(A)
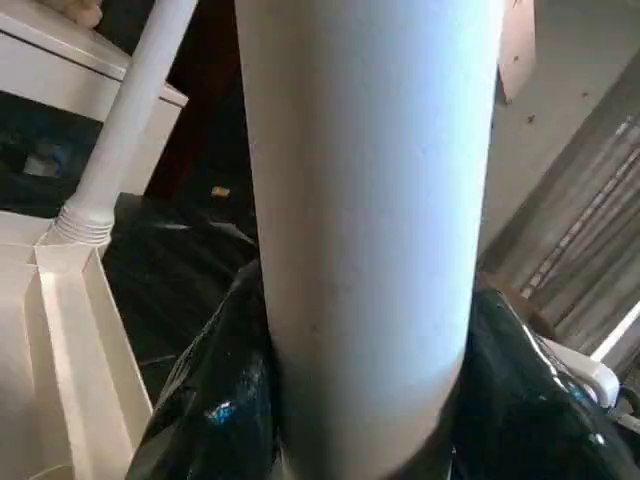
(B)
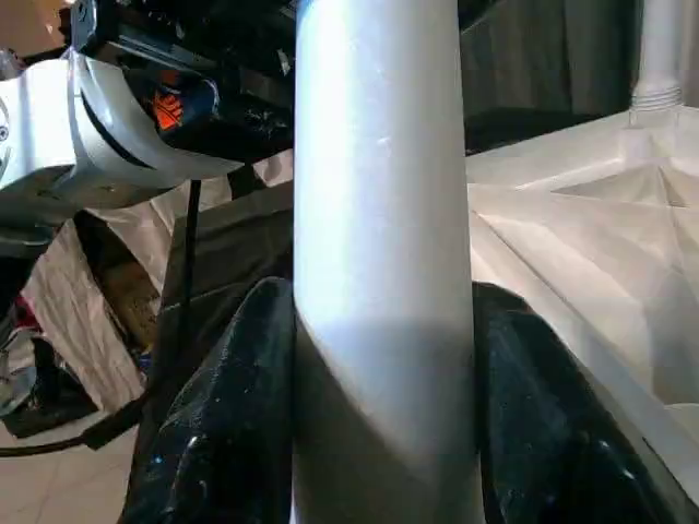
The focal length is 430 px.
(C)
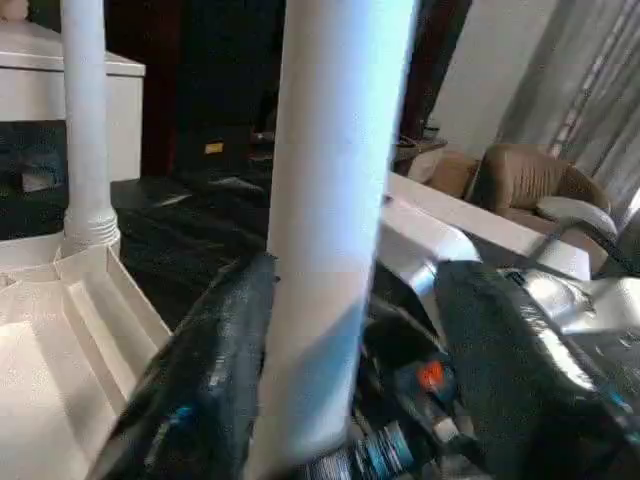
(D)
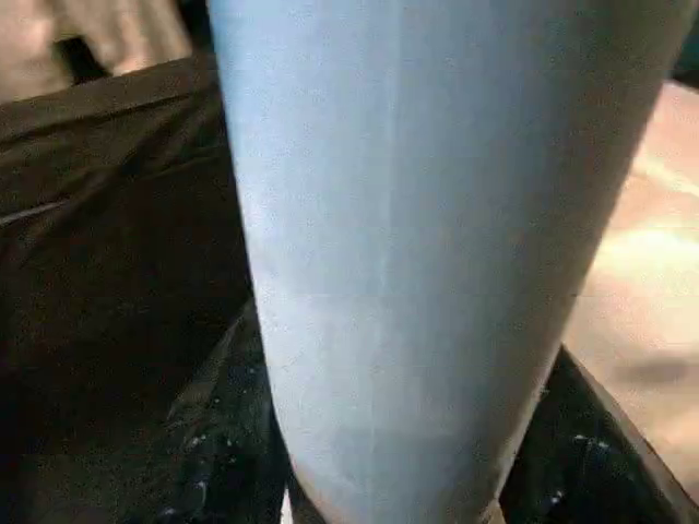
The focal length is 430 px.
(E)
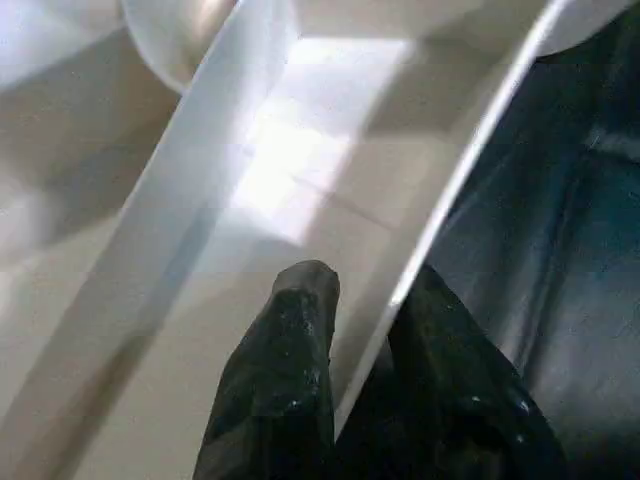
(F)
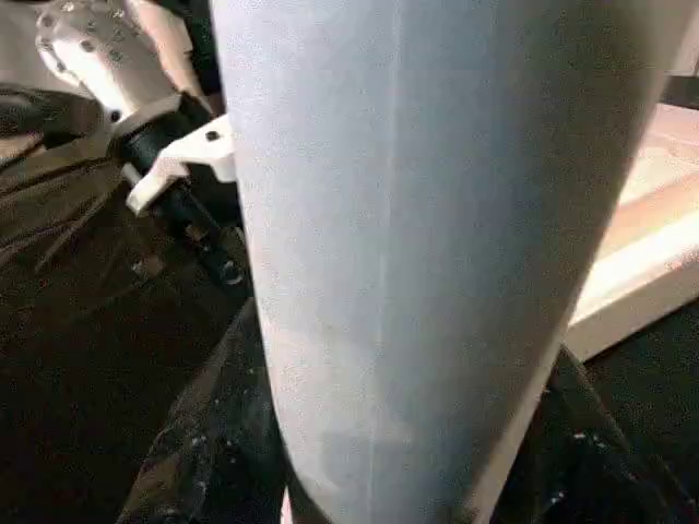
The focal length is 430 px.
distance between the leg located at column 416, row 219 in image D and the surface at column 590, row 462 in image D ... 5 cm
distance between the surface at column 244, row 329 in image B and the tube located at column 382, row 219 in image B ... 3 cm
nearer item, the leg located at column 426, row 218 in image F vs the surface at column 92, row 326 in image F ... The leg located at column 426, row 218 in image F
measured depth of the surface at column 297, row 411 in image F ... 6 cm
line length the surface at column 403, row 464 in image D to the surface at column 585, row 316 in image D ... 22 cm
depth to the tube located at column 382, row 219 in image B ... 8 cm
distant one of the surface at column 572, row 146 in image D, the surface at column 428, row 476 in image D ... The surface at column 428, row 476 in image D
